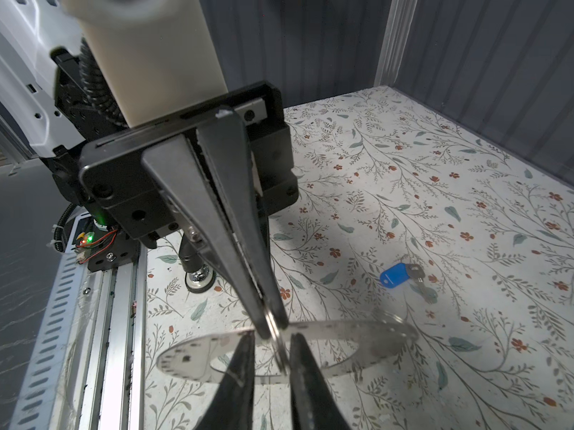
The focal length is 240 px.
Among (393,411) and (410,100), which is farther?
(410,100)

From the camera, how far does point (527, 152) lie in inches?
20.68

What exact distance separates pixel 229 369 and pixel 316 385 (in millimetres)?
26

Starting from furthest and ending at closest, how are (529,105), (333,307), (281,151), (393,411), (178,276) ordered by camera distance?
(529,105) → (178,276) → (333,307) → (393,411) → (281,151)

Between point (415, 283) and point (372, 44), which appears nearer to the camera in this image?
point (415, 283)

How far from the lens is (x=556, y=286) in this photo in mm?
330

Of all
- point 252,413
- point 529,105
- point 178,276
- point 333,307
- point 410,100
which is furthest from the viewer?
point 410,100

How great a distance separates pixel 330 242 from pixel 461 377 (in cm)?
19.9

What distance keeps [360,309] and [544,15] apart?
1.900ft

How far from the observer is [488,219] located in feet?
1.321

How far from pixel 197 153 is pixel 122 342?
0.971ft

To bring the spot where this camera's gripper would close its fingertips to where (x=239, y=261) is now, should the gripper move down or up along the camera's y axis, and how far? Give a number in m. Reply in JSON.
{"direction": "up", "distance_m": 0.033}

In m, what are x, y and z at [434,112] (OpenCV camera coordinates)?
(0.377, -0.249, 0.641)

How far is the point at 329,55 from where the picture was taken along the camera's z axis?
68.5 cm

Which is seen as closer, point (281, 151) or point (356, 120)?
point (281, 151)

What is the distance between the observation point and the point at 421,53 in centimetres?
67.0

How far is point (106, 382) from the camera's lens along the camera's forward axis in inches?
10.29

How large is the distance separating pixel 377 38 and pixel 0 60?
0.802 m

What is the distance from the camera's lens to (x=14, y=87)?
9.64 inches

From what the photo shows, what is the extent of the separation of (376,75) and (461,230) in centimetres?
59.3

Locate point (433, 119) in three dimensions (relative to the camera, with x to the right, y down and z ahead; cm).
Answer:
(35.9, -22.1, 61.3)

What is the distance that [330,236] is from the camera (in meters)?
0.386

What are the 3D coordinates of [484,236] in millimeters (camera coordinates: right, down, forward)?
(295, 30, 382)

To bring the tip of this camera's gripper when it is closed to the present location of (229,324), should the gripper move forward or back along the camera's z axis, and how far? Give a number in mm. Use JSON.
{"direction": "forward", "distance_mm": 205}

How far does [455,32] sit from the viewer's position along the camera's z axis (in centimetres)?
57.8

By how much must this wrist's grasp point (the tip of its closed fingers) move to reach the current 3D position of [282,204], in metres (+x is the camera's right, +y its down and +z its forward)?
(0.003, -0.055, 0.063)

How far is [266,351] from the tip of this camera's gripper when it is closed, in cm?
21.0
